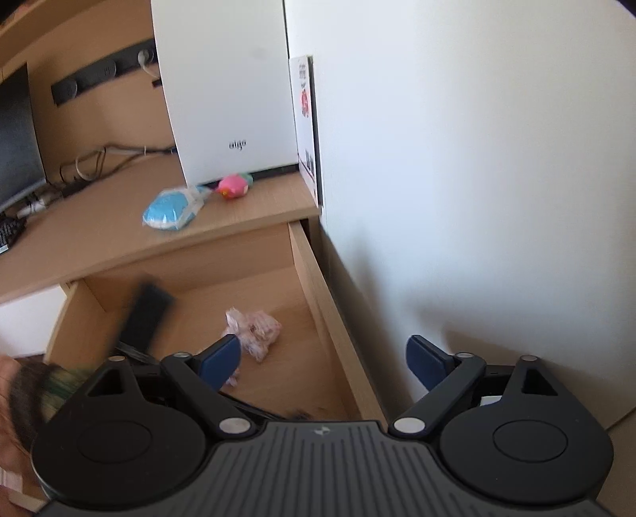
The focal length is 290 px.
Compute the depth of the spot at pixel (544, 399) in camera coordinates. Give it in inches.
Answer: 2.1 inches, roughly.
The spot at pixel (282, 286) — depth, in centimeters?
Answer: About 47.2 centimeters.
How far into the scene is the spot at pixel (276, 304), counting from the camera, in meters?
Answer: Approximately 0.441 meters.
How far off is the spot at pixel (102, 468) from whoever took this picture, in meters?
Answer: I'd say 0.034 meters.
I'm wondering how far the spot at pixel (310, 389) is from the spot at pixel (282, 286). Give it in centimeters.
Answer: Close to 19.4 centimeters.
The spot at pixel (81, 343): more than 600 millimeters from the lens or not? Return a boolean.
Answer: false
